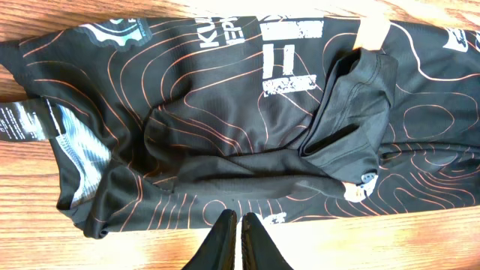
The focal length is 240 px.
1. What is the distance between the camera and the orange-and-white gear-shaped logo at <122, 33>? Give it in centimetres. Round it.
Around 16 centimetres.
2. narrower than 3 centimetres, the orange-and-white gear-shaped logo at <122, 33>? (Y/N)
Y
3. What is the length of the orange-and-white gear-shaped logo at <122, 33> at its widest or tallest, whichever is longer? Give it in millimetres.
It comes to about 38 millimetres.
